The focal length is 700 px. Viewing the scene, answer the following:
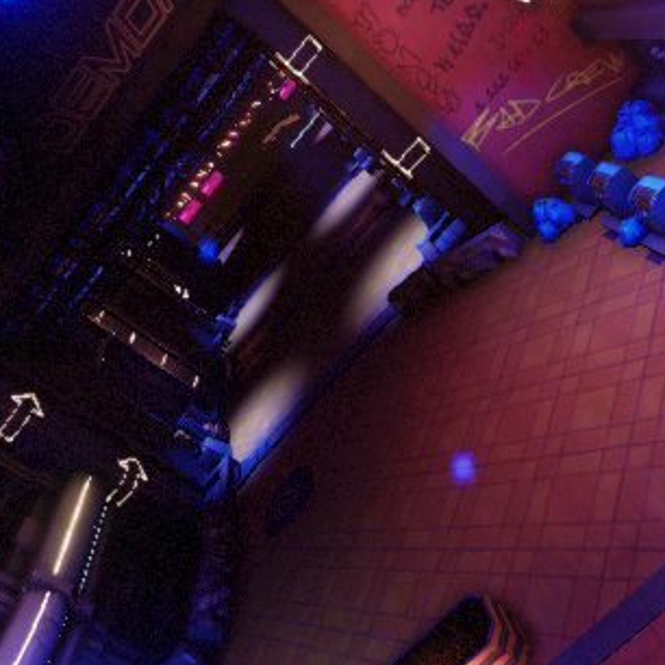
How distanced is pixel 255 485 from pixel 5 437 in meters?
7.61

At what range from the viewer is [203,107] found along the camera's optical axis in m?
22.1

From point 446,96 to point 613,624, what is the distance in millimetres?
11706

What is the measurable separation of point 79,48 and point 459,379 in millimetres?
12020

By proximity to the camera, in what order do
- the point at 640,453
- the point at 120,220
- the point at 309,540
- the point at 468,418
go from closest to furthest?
1. the point at 640,453
2. the point at 468,418
3. the point at 309,540
4. the point at 120,220

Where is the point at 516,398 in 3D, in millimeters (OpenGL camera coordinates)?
(3691, -1345, -14099)

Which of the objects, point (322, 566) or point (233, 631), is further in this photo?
point (233, 631)

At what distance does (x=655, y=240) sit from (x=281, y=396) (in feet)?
47.8

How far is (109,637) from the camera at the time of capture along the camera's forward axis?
17.8 m

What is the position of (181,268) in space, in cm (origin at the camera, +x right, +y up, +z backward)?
(-992, 417, -4533)

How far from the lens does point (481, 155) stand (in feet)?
55.3

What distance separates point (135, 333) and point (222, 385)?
461cm

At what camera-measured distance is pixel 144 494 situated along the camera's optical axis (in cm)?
2168

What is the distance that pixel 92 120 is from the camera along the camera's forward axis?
17.2m

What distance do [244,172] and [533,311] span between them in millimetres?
56352

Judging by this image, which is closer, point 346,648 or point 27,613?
point 346,648

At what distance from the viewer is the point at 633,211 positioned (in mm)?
14404

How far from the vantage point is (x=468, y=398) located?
15.5 metres

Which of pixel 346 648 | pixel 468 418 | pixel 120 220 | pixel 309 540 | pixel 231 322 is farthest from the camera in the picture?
pixel 231 322

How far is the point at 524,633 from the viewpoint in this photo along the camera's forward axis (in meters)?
10.4

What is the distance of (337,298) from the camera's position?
26660mm

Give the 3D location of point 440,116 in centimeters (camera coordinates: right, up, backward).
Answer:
(250, 504, -1639)

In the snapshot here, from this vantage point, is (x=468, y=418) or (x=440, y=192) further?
(x=440, y=192)
